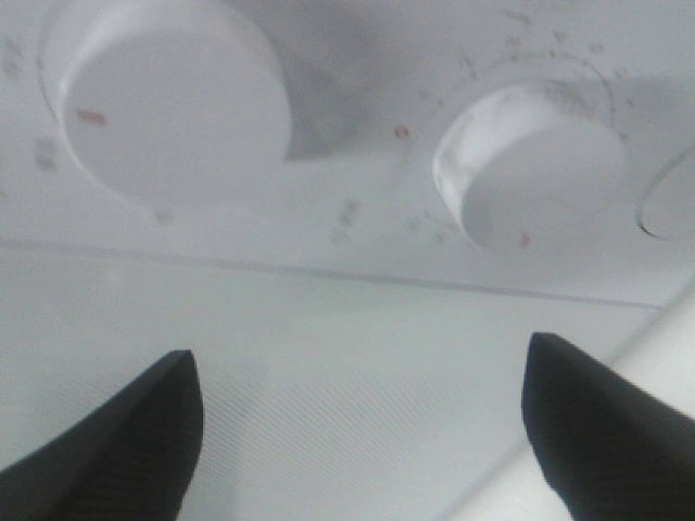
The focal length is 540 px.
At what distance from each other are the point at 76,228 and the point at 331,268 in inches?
2.34

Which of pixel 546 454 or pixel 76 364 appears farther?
pixel 76 364

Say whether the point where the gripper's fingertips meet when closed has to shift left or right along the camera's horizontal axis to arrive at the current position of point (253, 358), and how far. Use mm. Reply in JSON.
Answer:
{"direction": "left", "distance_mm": 28}

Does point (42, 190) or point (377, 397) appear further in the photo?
point (377, 397)

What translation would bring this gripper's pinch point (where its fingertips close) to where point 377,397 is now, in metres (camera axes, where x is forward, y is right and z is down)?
(0.067, 0.010, 0.023)

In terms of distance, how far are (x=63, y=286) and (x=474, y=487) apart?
0.203 meters

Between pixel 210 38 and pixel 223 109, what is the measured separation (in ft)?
0.038

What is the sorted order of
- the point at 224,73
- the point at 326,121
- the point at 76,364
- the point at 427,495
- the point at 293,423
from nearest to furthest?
1. the point at 224,73
2. the point at 326,121
3. the point at 76,364
4. the point at 293,423
5. the point at 427,495

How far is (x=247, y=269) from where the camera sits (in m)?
0.135

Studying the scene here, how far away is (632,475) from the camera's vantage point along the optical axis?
81 millimetres

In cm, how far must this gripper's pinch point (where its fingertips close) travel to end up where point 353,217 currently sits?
3.8

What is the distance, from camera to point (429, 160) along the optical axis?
0.398 feet

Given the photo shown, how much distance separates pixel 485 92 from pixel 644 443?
0.070m

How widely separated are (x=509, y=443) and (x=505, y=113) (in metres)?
0.169

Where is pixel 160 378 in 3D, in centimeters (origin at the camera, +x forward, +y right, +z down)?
(11.2, -3.8, 2.8)

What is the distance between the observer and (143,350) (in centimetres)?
10.5

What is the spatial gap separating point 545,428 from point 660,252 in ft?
0.267

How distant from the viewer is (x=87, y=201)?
114 mm

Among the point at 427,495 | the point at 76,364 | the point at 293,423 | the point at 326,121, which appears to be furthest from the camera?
the point at 427,495

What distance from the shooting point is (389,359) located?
174 mm

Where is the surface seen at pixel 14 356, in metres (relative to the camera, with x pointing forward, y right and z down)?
(0.140, -0.085, 0.030)

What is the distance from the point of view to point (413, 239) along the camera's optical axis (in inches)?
5.41

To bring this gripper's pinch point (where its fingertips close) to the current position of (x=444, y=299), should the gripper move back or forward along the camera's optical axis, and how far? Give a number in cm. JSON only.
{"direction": "forward", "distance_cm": 3.6}

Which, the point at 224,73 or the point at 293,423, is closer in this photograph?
the point at 224,73

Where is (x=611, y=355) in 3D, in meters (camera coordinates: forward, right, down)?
(0.200, 0.096, 0.042)

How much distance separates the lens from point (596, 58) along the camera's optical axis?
112mm

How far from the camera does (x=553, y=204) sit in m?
0.119
